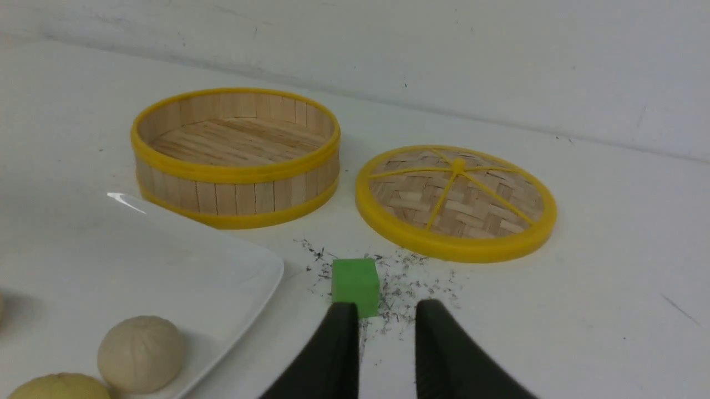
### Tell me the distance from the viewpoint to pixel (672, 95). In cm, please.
67.2 cm

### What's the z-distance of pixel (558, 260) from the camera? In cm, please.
49.6 cm

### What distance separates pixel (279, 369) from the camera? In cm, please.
35.9 cm

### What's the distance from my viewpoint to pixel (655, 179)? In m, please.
0.659 m

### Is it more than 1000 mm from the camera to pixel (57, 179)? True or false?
False

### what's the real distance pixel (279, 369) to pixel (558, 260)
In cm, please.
29.3 cm

